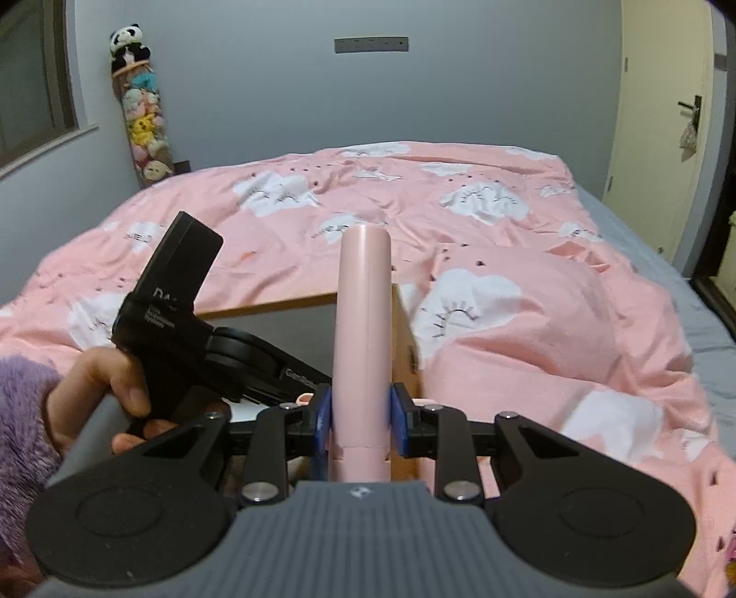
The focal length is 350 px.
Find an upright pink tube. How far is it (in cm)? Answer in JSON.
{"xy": [366, 331], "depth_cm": 14.0}
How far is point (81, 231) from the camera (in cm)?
144.9
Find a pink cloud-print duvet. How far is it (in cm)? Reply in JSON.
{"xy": [506, 258], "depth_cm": 42.2}
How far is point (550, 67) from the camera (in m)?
1.50
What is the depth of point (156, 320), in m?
0.15
